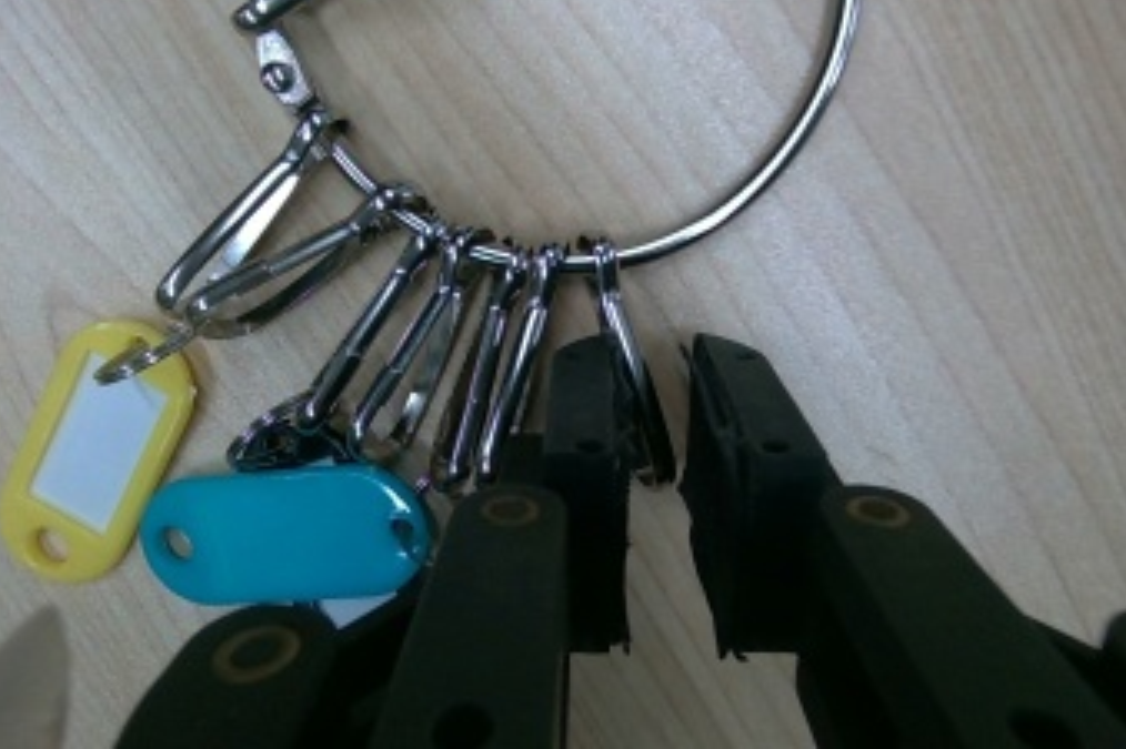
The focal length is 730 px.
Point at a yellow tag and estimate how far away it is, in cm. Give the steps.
Pixel: (94, 451)
Edge pixels: (31, 423), (160, 479)
Size in the image = √((160 - 31)² + (479 - 423)²) = 141 px
Real size ≈ 2.2 cm
Distance from the camera = focal length · real size / size in the image = 730 · 2.2 / 141 = 11.4 cm
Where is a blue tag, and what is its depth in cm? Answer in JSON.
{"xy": [288, 534], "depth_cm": 11.0}
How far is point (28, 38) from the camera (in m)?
0.106
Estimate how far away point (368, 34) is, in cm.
10.5
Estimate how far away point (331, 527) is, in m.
0.110
